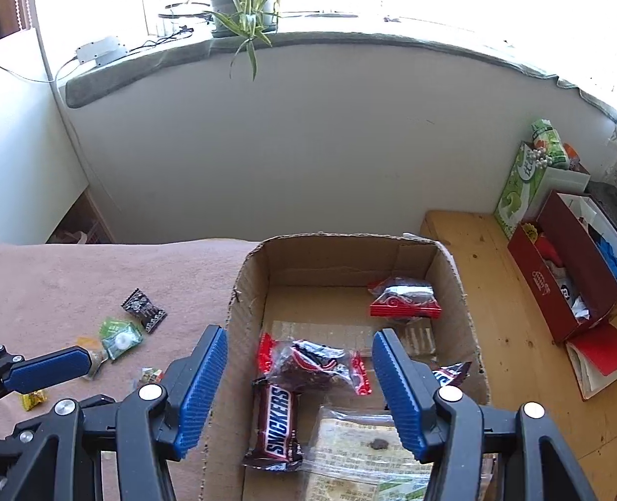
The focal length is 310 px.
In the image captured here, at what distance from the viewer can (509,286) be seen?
0.596 metres

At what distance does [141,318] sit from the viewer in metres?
0.271

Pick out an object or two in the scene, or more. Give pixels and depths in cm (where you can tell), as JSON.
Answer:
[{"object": "clear-wrapped pale biscuit pack", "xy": [360, 483]}, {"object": "open brown cardboard box", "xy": [246, 300], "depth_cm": 24.4}]

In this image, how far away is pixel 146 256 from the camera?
0.340 m

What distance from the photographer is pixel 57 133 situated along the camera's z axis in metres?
0.562

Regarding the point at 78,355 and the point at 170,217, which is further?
the point at 170,217

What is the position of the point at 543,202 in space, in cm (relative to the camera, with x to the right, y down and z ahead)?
(58.0, -11.9, 58.2)

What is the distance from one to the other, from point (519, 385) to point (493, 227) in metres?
0.447

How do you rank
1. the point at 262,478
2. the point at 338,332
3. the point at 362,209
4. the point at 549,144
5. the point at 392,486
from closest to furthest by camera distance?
the point at 392,486 < the point at 262,478 < the point at 338,332 < the point at 549,144 < the point at 362,209

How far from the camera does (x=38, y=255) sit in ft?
1.131

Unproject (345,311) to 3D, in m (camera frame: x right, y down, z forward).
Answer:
(0.034, 0.057, 0.277)

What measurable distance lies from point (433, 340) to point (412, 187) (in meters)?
0.556

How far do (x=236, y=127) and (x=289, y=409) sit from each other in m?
0.592

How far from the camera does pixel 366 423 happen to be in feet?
0.547

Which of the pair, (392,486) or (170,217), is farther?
(170,217)

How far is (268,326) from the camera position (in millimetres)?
267

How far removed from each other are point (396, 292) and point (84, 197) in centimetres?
93.4

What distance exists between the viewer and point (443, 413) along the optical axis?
69 millimetres
